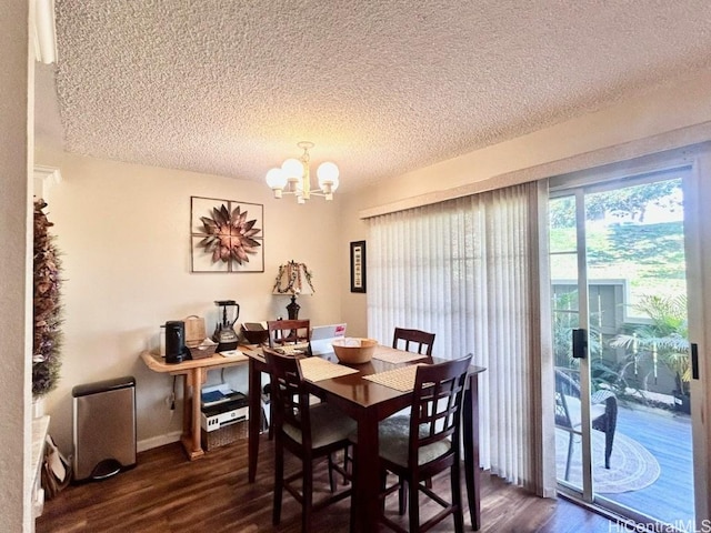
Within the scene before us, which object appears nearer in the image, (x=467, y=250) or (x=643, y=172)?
(x=643, y=172)

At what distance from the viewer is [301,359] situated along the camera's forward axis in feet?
7.67

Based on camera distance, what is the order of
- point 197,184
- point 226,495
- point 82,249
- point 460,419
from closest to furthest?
point 460,419 < point 226,495 < point 82,249 < point 197,184

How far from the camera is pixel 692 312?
178 cm

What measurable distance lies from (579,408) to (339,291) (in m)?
2.60

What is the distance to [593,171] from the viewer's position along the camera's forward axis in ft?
6.88

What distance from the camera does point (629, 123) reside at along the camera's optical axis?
1.92m

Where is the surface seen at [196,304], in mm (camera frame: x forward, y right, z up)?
(3205, -1487, -357)

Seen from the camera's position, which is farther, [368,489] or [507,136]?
[507,136]

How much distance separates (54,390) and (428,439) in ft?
9.16

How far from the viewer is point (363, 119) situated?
2148mm

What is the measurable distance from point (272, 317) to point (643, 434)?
3090mm

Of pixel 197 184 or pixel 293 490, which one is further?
pixel 197 184

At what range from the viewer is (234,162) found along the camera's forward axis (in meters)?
2.94

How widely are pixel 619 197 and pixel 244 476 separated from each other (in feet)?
10.3

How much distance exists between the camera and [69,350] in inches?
105

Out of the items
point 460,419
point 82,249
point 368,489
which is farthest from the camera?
point 82,249

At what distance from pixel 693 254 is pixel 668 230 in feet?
0.68

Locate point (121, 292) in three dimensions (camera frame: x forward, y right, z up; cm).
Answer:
(287, -195, -22)

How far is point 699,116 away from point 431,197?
1.64 meters

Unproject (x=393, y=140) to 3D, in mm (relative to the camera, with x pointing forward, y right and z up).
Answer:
(2502, 279, 918)

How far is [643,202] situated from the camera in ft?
6.60

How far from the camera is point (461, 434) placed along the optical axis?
6.78 feet
